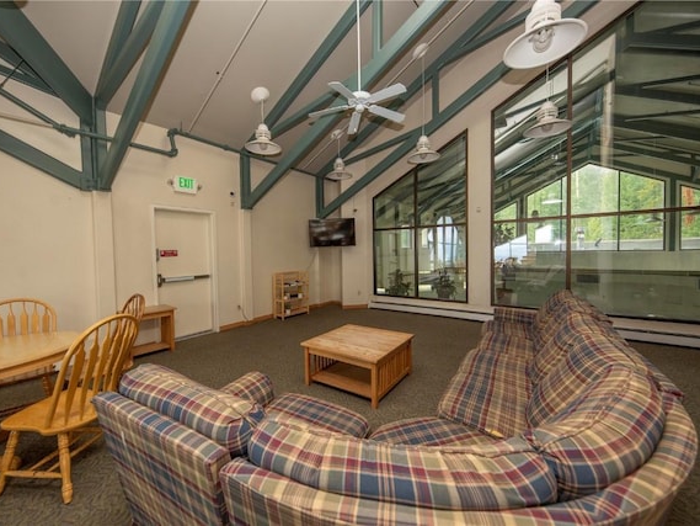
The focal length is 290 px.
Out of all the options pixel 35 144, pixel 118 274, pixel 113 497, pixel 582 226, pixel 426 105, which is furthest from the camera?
pixel 426 105

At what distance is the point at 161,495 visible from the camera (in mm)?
1066

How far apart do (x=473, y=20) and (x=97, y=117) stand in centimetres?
533

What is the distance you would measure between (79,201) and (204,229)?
5.14 feet

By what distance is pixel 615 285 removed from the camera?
14.0 ft

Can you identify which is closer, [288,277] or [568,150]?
[568,150]

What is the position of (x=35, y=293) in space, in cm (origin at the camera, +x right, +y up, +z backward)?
(-342, -33, -312)

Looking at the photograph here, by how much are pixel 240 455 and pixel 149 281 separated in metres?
3.98

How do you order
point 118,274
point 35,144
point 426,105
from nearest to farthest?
point 35,144 < point 118,274 < point 426,105

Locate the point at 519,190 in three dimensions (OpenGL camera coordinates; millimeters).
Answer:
(2876, 1233, -4931)

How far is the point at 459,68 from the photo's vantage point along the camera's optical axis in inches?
205

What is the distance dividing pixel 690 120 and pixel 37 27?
292 inches

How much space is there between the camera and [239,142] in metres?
4.86

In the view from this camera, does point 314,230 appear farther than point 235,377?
Yes

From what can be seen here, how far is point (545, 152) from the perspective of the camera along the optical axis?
4.71 meters

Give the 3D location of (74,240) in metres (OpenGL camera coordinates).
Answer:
(-3.24, 0.26, -3.37)

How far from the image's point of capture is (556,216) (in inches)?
182

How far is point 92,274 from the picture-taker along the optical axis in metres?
3.50

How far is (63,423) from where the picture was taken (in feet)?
5.15

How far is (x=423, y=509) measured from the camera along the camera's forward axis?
0.66m

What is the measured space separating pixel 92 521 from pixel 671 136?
22.4 ft

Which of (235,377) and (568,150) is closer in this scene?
(235,377)

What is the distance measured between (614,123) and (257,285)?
6255 mm
